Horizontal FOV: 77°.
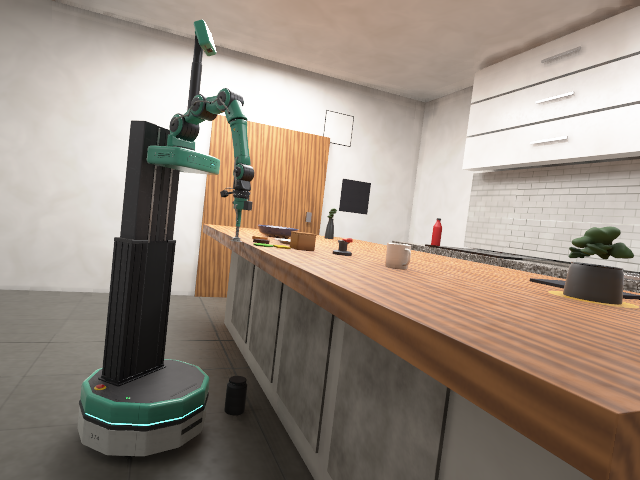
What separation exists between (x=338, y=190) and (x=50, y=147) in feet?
11.01

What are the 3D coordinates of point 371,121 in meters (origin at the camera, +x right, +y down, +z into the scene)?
(0.721, -1.659, 5.580)

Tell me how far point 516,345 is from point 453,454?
49.3 centimetres

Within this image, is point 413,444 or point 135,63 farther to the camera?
point 135,63

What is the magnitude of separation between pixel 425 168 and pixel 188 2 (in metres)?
3.62

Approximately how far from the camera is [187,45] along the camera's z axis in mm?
4587

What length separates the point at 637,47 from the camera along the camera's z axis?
9.631 feet

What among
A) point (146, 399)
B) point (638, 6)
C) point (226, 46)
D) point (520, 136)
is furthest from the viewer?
point (226, 46)

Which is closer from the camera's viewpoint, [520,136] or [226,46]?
[520,136]

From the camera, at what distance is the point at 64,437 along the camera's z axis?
5.826 ft

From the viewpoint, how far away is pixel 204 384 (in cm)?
191.1

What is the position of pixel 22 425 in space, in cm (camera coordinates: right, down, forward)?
(-136.5, 85.1, 182.8)

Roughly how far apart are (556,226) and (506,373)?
370.0 cm

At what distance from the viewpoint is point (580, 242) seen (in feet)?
4.44

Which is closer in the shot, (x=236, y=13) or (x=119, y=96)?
(x=236, y=13)

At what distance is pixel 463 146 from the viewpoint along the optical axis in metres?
5.08

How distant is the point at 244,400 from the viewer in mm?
2160

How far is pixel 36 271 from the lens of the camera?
4.22 metres

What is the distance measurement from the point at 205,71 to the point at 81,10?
1.33 metres

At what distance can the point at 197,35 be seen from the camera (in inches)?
76.23

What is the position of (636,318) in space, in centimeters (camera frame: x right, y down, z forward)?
(84.0, 20.8, 105.8)

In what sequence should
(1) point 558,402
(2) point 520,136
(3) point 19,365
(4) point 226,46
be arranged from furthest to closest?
(4) point 226,46 → (2) point 520,136 → (3) point 19,365 → (1) point 558,402

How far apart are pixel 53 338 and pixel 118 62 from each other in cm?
301.3
